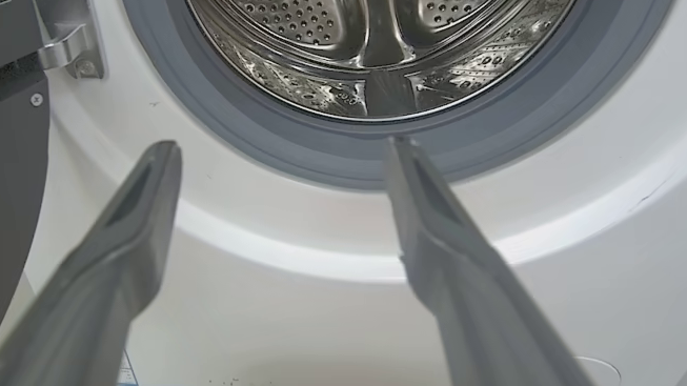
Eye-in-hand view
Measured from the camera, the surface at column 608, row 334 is 49.1 centimetres away.
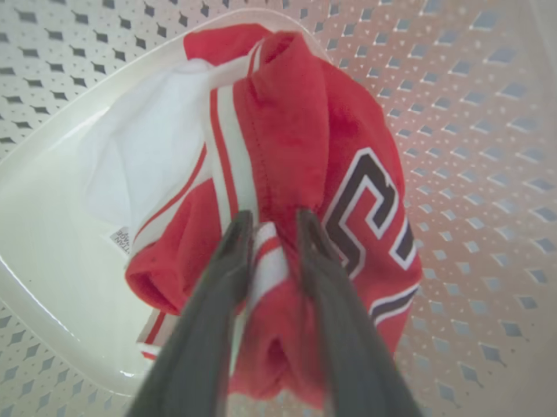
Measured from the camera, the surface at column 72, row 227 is 19.7 centimetres away.
